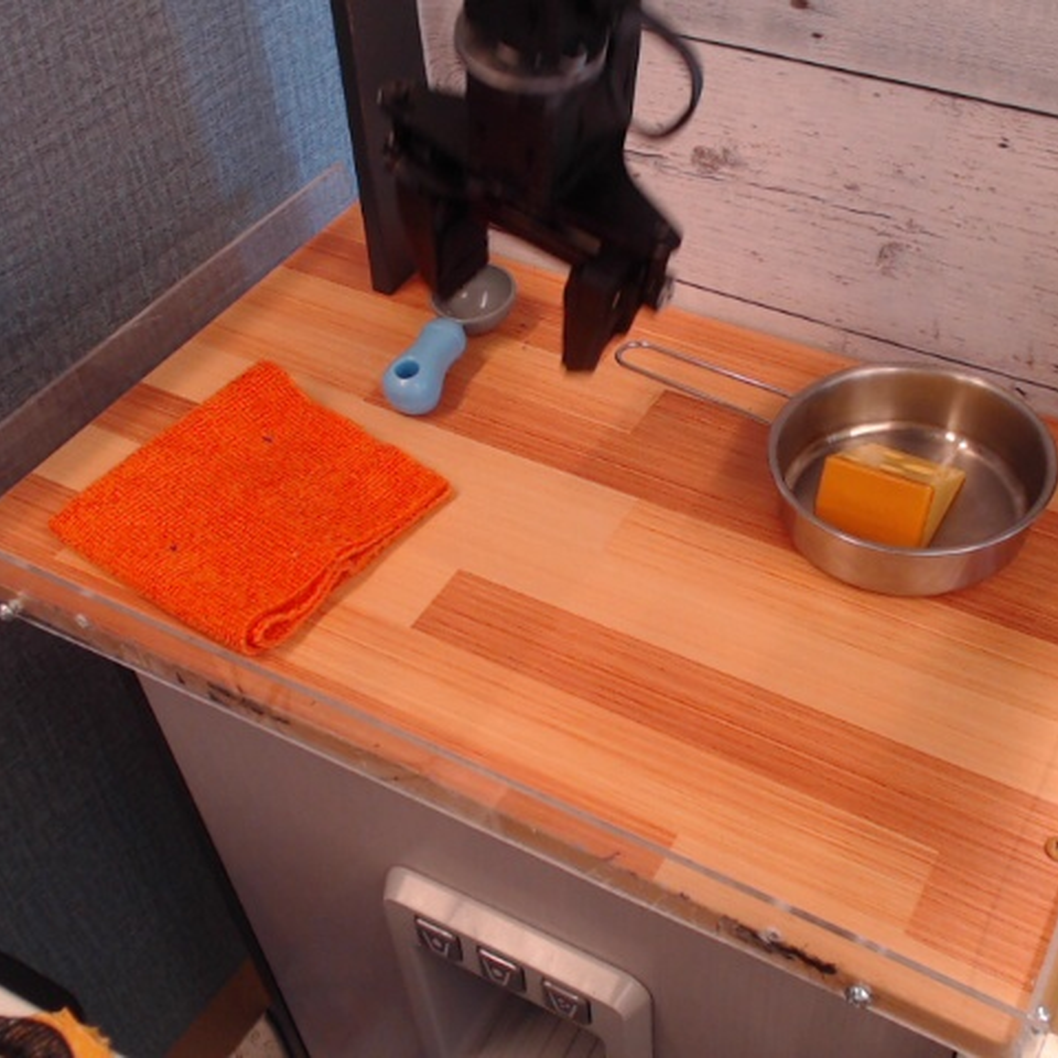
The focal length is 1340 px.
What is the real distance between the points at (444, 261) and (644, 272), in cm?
7.8
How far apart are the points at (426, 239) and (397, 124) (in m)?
0.035
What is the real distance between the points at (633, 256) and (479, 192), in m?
0.054
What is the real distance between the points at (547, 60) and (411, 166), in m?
0.080
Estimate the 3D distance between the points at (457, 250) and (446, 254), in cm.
0.6
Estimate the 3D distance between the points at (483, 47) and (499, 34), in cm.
0.7
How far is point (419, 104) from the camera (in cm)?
40.2
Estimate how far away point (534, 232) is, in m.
0.405
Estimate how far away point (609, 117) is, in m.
0.391
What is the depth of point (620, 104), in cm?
39.3
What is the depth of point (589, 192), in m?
0.389
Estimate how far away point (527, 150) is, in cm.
37.1
